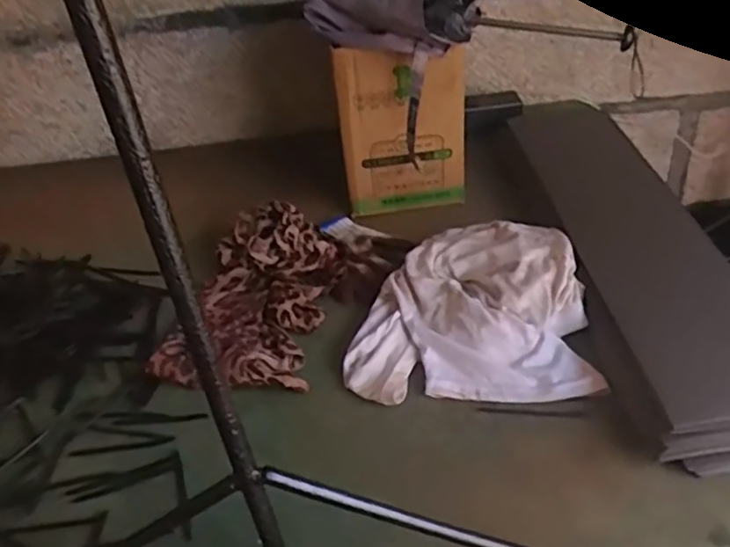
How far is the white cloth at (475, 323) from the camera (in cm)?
72.0
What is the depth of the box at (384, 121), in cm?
84.3
